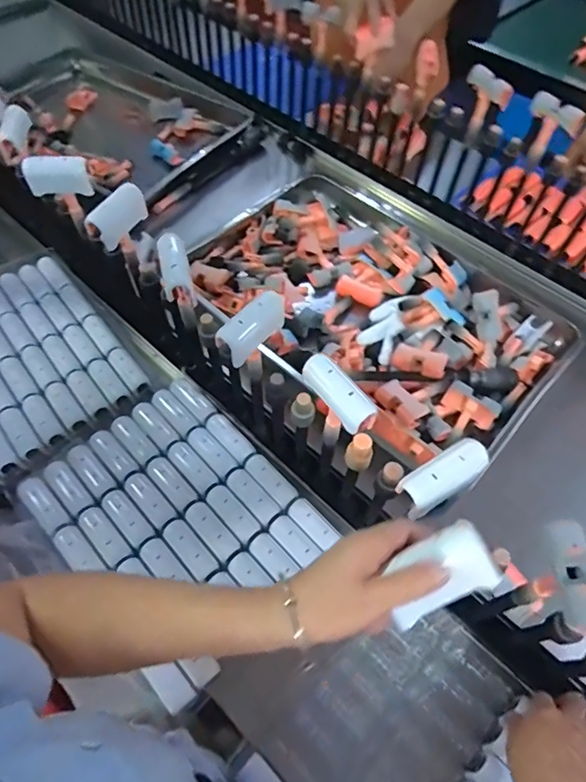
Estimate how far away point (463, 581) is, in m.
0.321
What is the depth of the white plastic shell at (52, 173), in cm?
58.8
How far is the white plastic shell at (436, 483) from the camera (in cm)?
38.7
